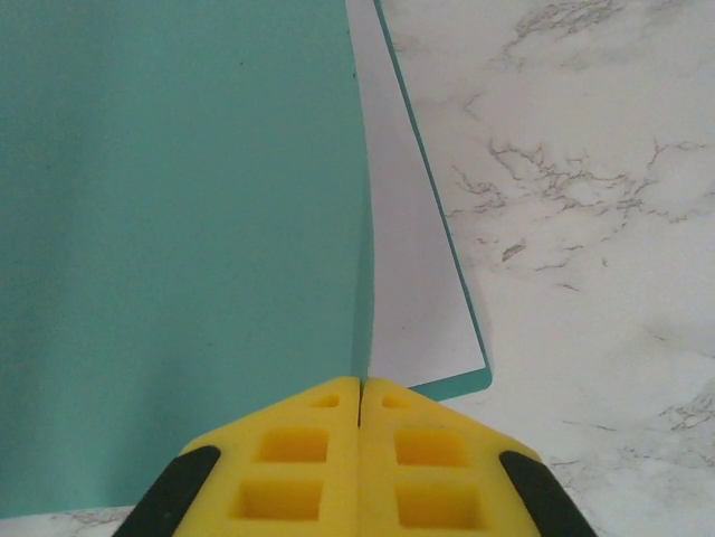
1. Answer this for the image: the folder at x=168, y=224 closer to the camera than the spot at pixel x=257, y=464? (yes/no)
No.
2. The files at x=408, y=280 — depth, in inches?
Approximately 8.9in.
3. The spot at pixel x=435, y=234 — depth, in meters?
Approximately 0.231m.
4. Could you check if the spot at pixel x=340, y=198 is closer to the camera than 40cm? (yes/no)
Yes.
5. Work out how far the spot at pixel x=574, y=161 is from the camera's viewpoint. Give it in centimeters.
Approximately 24.0cm.
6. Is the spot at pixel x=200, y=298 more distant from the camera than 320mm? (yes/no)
No.
